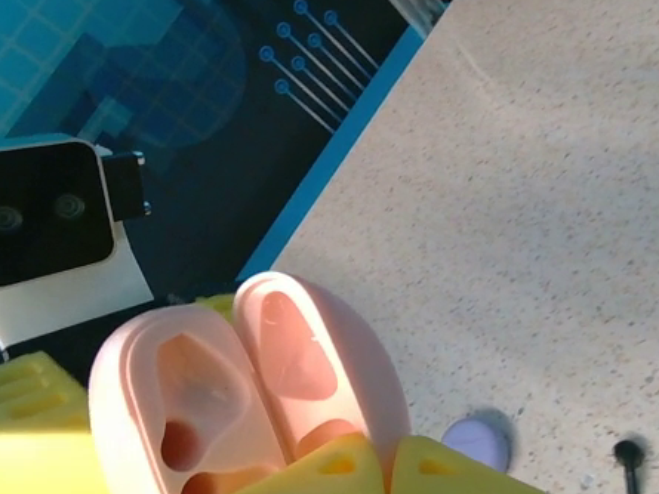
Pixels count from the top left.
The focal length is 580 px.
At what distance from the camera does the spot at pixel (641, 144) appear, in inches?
The camera is 16.4 inches from the spot at pixel (641, 144).

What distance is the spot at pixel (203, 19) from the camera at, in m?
Around 0.679 meters.

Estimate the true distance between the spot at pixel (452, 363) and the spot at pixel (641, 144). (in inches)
Around 8.6 inches.

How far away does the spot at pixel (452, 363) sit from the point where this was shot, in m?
Maybe 0.439 meters.

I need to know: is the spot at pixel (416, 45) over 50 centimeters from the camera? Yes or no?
yes

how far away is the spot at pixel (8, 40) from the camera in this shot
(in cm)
Maybe 59.9 centimeters.

